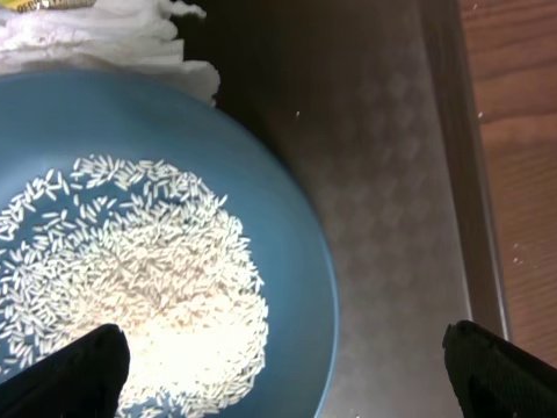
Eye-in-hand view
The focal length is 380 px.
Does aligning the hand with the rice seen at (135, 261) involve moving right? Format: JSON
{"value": false}

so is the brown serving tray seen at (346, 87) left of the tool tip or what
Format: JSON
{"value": false}

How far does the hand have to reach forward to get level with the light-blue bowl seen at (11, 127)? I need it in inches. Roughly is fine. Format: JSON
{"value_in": 3}

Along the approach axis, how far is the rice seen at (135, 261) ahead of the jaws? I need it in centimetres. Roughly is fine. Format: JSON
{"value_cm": 9}

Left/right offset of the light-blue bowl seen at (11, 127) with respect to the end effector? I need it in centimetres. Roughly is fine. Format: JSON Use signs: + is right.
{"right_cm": -12}

